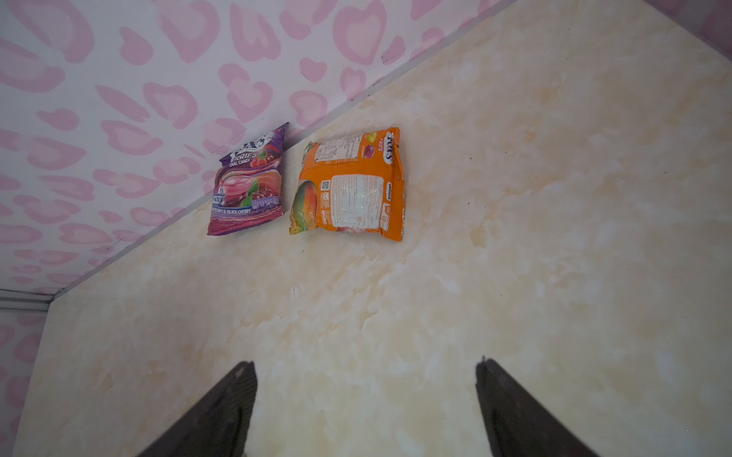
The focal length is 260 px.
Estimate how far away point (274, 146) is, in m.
0.386
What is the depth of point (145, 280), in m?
0.458
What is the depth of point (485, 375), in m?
0.089
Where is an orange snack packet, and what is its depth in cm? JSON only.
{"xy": [349, 197], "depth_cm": 29.1}
